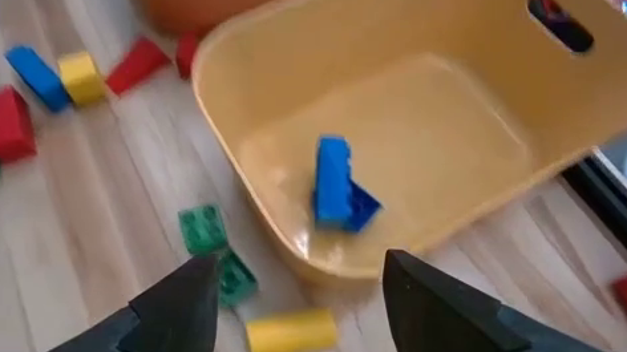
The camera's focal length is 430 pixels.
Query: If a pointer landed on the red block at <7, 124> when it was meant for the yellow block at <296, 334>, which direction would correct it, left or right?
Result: Right.
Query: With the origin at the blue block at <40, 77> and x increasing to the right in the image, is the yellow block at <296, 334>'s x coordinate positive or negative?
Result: Positive.
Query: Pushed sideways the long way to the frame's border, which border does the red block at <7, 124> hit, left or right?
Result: Right.
